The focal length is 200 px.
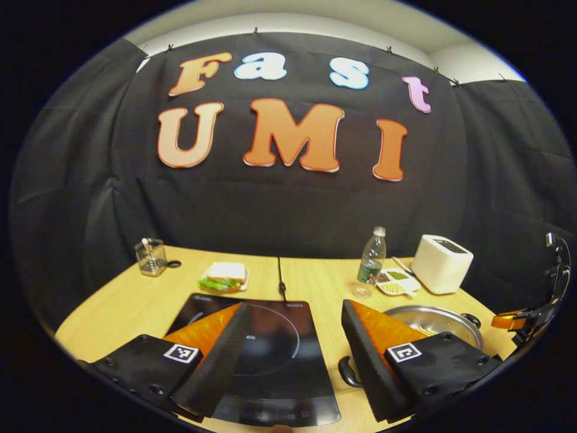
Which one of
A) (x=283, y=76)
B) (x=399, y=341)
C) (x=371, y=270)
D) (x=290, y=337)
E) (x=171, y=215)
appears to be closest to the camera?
(x=399, y=341)

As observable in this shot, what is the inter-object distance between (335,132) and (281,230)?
47.2 centimetres

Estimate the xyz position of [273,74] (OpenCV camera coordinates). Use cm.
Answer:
(-6.5, -66.1, 57.9)

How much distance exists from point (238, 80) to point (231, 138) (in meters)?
0.311

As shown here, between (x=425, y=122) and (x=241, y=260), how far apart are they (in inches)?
41.19

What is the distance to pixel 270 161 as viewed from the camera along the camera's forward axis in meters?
0.671

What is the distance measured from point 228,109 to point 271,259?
2.248 feet

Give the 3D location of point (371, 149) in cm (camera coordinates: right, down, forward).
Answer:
(32.1, -29.5, 65.3)

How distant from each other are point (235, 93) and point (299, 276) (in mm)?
816

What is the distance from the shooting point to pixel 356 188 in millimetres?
694

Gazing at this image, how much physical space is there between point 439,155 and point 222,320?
0.981 meters

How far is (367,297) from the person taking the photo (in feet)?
1.508

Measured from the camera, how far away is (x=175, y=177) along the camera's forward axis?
0.687 meters

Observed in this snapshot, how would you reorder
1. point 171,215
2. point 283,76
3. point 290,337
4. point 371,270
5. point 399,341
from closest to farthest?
point 399,341 < point 290,337 < point 371,270 < point 283,76 < point 171,215

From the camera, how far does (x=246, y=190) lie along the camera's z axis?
2.307 feet

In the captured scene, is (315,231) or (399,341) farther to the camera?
(315,231)

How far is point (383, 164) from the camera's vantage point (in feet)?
2.198

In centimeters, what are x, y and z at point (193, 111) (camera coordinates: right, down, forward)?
(-39.2, -49.3, 61.2)

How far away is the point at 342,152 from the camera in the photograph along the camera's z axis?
2.163 feet

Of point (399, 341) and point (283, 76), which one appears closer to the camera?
point (399, 341)

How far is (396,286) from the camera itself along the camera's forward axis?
485mm

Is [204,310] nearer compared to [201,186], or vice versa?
[204,310]

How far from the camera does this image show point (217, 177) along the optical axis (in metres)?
0.691
